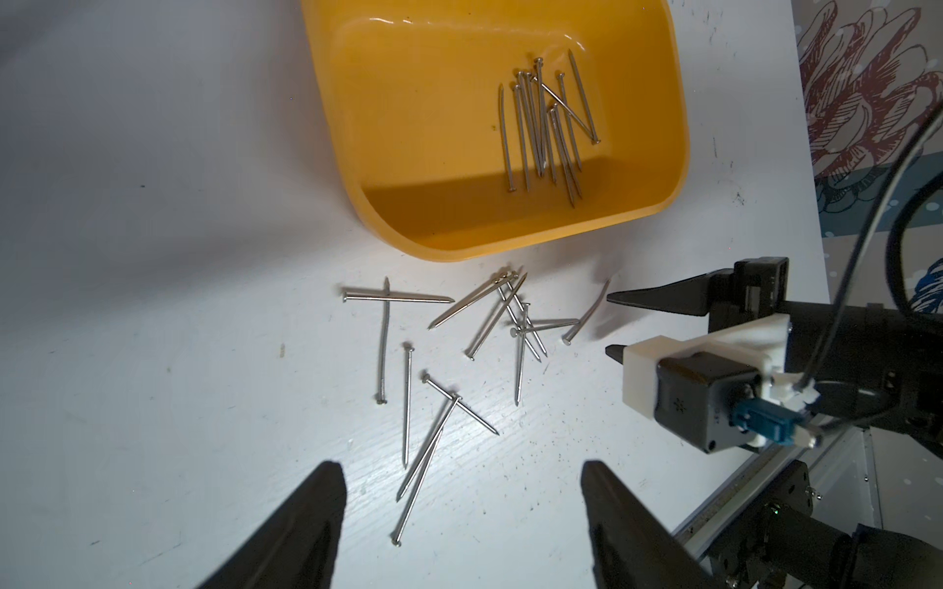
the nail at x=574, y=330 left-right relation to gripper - right
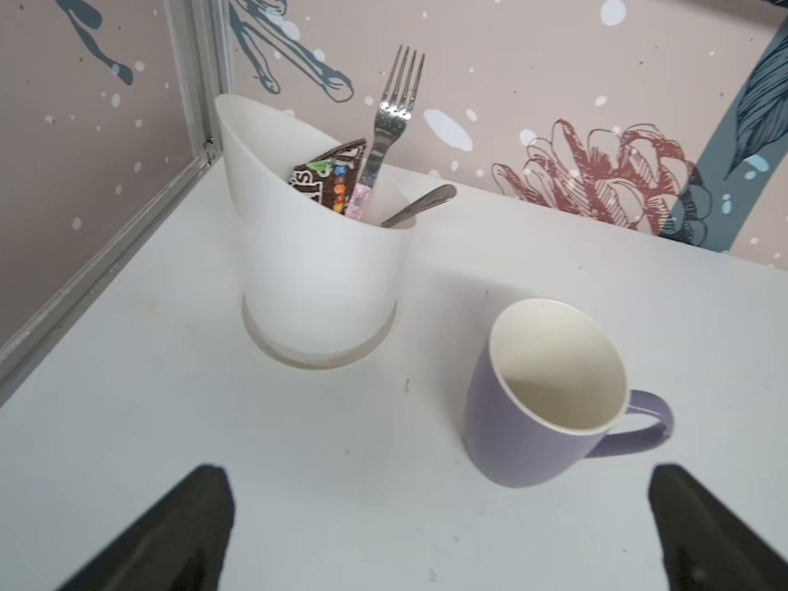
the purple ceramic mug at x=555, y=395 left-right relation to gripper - right
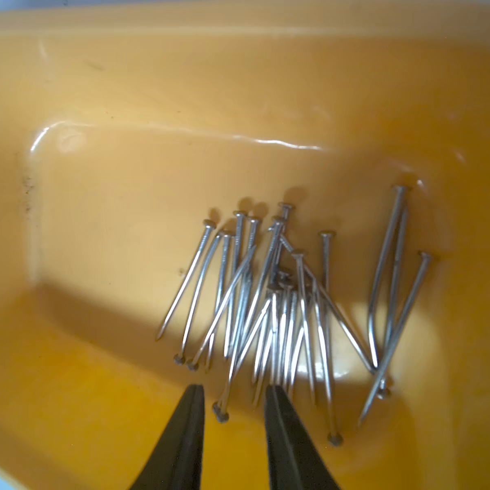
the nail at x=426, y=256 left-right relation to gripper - right
